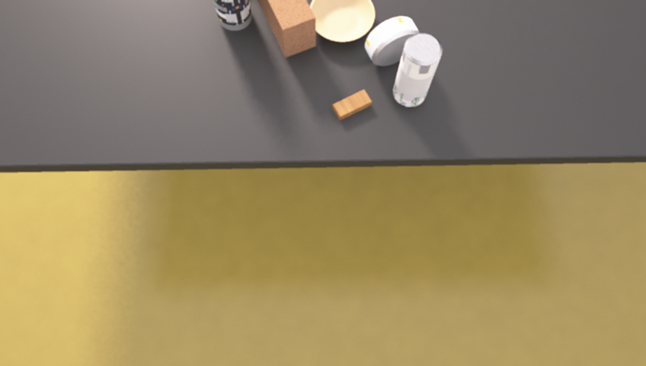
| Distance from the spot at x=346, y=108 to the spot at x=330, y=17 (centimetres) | 17.7 cm |
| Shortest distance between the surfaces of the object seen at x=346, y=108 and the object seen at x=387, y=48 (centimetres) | 4.5 cm |
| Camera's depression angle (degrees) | 71° |
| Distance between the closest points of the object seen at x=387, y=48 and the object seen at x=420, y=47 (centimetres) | 3.1 cm |
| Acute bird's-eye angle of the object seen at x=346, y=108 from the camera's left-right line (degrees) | 28° |
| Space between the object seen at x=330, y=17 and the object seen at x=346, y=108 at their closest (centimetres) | 8.6 cm |
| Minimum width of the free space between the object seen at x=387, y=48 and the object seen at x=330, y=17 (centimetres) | 2.2 cm |
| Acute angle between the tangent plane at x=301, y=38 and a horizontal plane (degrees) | 90° |
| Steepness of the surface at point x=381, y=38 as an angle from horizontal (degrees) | 39° |
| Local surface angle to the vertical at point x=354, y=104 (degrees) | 89° |
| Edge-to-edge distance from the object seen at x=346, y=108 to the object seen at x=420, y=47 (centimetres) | 3.9 cm |
